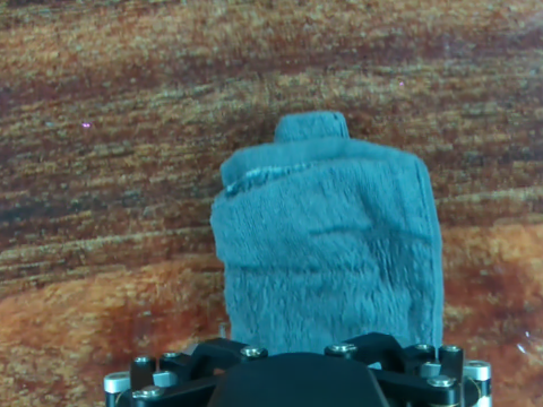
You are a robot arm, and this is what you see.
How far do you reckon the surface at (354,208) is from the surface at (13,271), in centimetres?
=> They're about 20.8 cm apart.
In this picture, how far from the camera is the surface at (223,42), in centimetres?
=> About 31.3 cm.
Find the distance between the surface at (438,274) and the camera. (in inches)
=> Estimated at 11.0 in.
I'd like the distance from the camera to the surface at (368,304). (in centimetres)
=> 28.0 cm.
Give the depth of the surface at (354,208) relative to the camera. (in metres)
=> Maybe 0.279 m.
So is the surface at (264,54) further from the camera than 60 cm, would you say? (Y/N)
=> N
